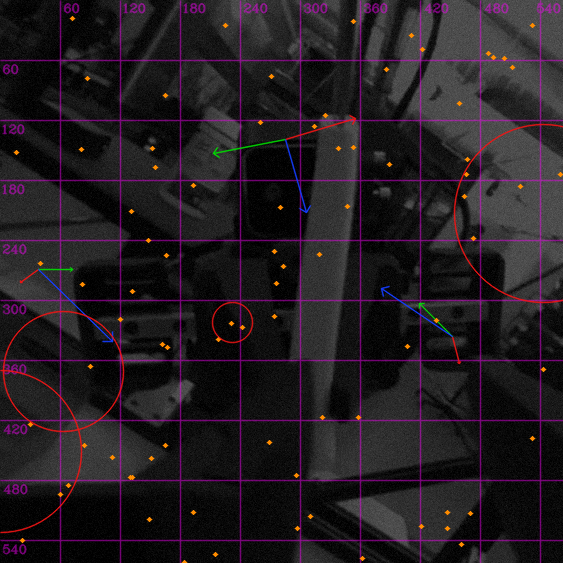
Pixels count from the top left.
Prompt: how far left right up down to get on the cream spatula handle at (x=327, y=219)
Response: 1.3 cm to the left / 2.8 cm up

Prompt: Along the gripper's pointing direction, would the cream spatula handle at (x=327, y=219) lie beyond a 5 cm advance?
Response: no

